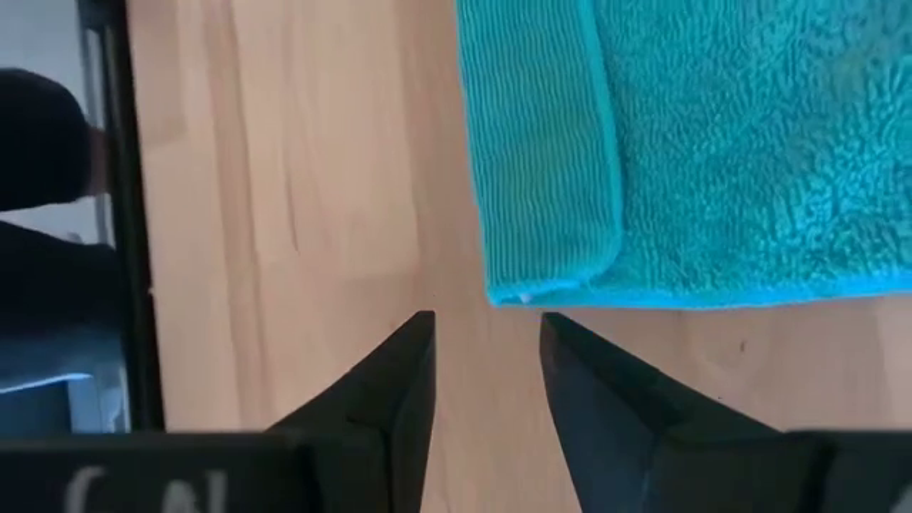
how far is the teal towel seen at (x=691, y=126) in front of gripper along the direction its pointing
5.0 centimetres or so.
Does the teal towel lie on the left-hand or right-hand side of the gripper?
I'm going with right.
